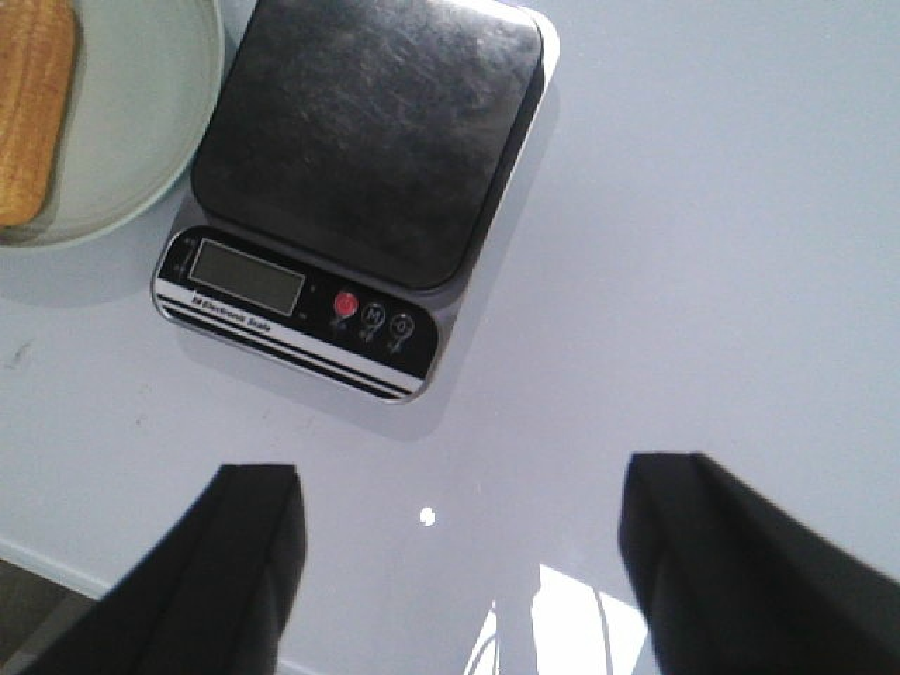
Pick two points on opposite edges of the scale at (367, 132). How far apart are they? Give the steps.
Actual span ≈ 14.0 cm
Edge pixels: (214, 112), (491, 220)
Span in pixels = √((491 - 214)² + (220 - 112)²) = 297 px
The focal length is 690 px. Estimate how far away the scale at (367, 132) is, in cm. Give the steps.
Distance from the camera = focal length · actual span / span in pixels = 690 · 14.0 / 297 = 32.5 cm
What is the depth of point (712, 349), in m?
0.345
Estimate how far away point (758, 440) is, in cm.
34.0
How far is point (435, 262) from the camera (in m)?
0.319
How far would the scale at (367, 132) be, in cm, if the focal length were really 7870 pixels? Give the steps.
Distance from the camera = focal length · actual span / span in pixels = 7870 · 14.0 / 297 = 371.0 cm
